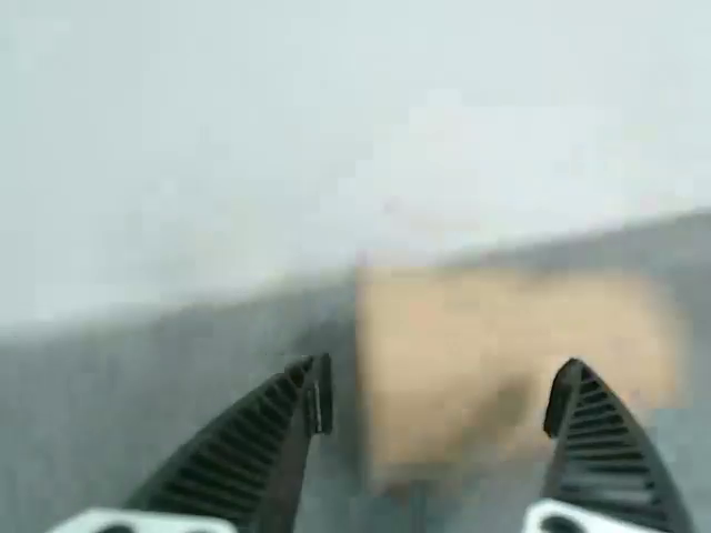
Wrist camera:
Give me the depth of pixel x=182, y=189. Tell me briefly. Roughly 250 millimetres.
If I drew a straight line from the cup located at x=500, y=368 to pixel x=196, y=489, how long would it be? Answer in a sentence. That's roughly 114 millimetres.
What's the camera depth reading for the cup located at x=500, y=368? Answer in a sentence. That's 171 millimetres.
